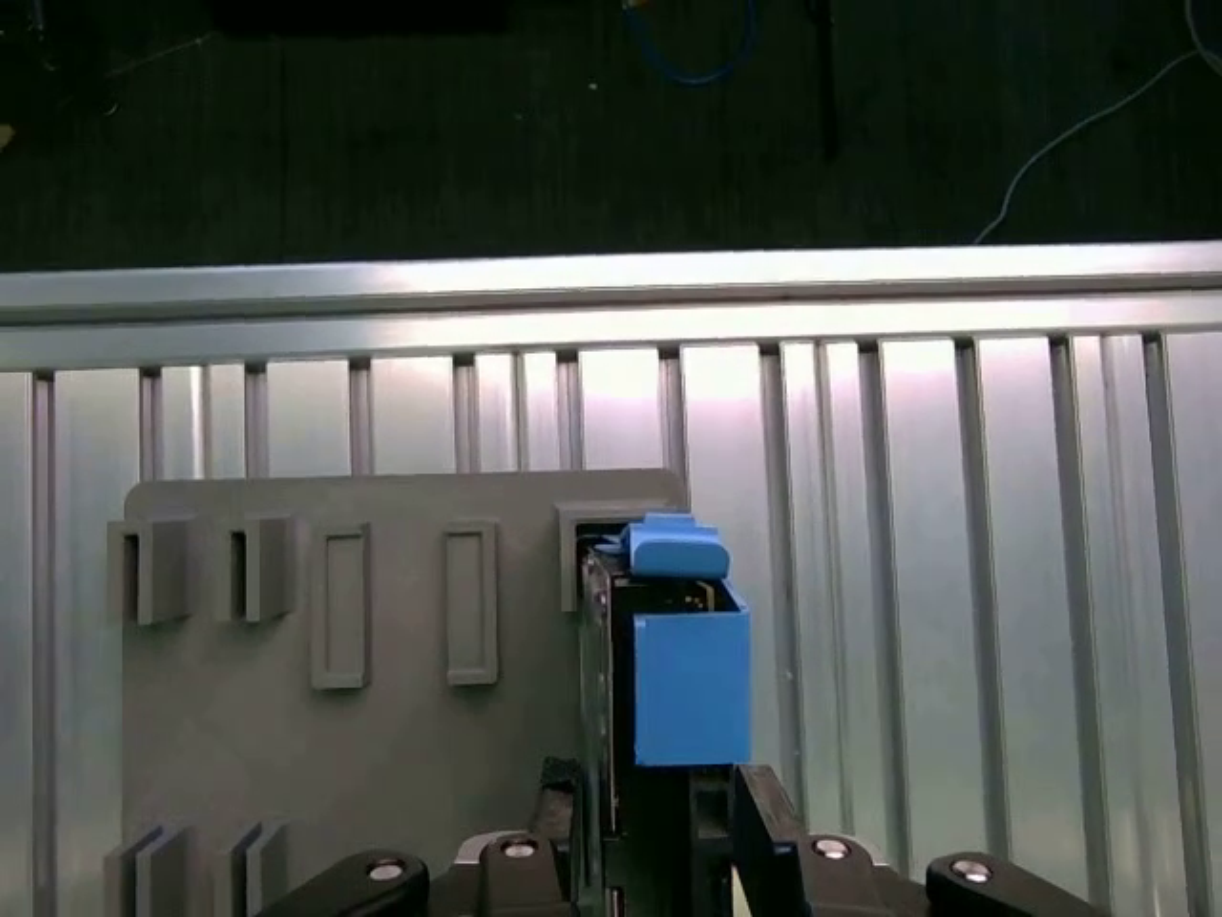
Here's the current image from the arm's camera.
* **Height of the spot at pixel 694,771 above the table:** 16 cm
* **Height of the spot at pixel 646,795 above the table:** 16 cm
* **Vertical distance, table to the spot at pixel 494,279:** 0 cm
